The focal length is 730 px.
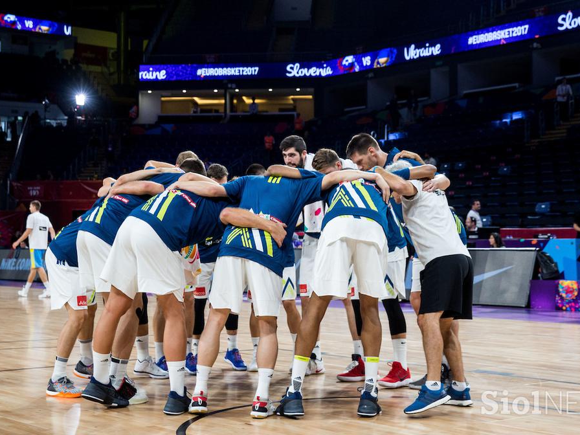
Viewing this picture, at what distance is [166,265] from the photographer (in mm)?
5142

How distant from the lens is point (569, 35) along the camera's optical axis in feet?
87.0

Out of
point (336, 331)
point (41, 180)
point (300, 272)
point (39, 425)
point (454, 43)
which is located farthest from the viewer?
point (454, 43)

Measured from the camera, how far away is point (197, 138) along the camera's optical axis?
34.3 m

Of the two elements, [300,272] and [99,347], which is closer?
[99,347]

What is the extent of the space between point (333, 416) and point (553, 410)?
1.54 meters

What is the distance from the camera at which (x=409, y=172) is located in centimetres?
530

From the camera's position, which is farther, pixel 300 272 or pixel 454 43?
pixel 454 43

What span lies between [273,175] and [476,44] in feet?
84.8

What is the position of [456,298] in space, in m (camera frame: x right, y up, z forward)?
(1.19, -0.58, 5.20)

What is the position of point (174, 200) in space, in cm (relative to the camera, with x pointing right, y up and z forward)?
(-83, 12, 521)

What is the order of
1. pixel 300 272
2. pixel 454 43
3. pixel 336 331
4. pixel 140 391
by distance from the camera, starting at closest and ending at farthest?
pixel 140 391, pixel 300 272, pixel 336 331, pixel 454 43

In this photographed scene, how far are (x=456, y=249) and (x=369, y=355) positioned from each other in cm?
99

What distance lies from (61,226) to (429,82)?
18.6 meters

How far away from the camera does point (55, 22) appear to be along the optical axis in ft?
145

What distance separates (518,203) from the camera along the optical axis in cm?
2032

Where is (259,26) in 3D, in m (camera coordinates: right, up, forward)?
(-1.67, 10.33, 39.45)

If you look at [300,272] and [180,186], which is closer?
[180,186]

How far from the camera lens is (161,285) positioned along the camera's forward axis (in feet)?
16.7

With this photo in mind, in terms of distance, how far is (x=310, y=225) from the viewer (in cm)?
722

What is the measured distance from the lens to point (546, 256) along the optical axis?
13.0 metres

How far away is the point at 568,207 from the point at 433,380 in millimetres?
15360

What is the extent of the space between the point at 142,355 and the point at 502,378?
10.7 ft
